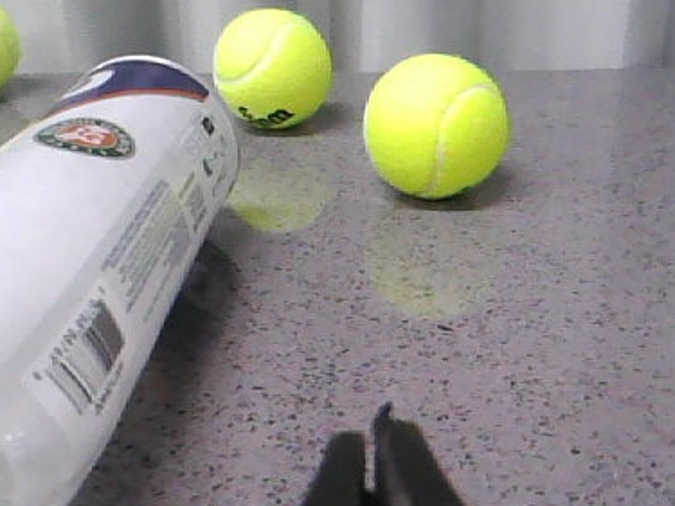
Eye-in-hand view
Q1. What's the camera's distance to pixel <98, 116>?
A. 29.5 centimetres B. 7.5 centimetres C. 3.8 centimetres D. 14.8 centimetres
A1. A.

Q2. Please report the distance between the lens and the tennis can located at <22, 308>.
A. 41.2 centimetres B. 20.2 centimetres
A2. B.

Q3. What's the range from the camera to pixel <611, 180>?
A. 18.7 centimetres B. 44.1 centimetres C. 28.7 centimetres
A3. B.

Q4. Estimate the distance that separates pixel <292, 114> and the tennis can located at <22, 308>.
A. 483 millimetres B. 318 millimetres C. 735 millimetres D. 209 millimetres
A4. B.

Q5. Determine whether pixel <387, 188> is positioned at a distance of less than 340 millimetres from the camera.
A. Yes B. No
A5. B.

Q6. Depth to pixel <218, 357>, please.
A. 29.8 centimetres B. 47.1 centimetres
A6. A.

